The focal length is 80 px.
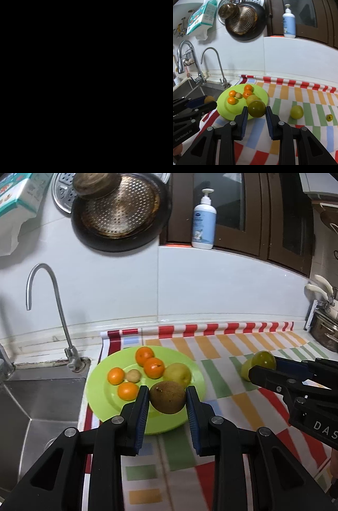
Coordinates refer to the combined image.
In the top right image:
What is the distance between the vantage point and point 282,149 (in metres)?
0.040

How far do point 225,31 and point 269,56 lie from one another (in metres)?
0.302

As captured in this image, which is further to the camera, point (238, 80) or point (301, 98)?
point (238, 80)

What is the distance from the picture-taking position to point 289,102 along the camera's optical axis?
0.978 feet

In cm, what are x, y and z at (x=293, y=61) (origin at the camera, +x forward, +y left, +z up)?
(34.5, -18.9, 10.7)

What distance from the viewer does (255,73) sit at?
457 mm

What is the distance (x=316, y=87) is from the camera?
13.17 inches

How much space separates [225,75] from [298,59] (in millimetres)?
481

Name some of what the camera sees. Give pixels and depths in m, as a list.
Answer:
- pale green fruit (296, 112): 0.211 m
- dark green fruit (257, 110): 0.107 m

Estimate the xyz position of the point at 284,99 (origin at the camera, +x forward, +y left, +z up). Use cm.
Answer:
(31.9, -12.6, -7.3)

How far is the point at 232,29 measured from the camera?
0.315m

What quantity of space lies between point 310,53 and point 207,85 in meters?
0.702

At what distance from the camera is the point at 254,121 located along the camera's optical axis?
0.786 ft

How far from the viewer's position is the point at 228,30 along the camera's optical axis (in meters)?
0.332

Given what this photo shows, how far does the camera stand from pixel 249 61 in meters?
0.431

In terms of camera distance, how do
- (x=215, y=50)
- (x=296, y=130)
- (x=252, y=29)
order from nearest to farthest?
1. (x=296, y=130)
2. (x=252, y=29)
3. (x=215, y=50)

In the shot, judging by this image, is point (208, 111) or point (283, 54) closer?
point (208, 111)

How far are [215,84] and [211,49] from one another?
26.8 centimetres
